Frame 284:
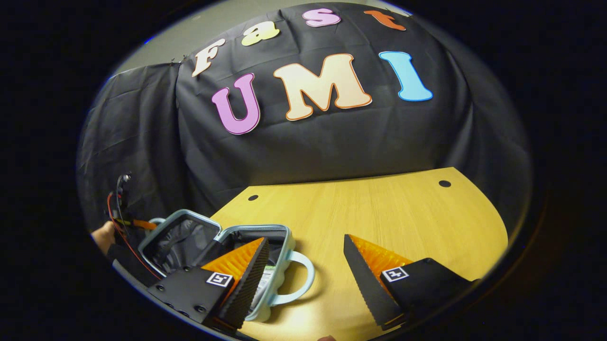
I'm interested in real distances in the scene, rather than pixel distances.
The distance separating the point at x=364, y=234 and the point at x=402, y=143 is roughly forty-seven centimetres.
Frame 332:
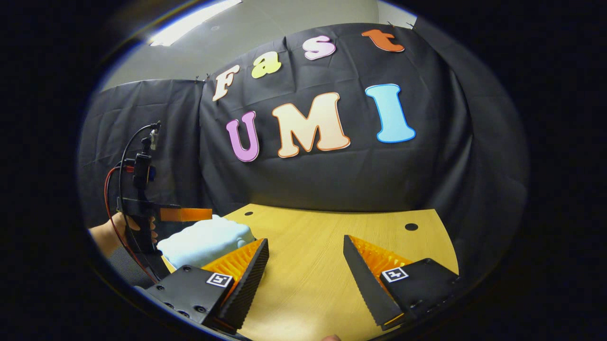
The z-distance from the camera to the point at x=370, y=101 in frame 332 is fifty-seven centimetres.
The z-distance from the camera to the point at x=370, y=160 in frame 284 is sixty-one centimetres.
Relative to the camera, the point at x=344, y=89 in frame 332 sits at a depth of sixty centimetres.
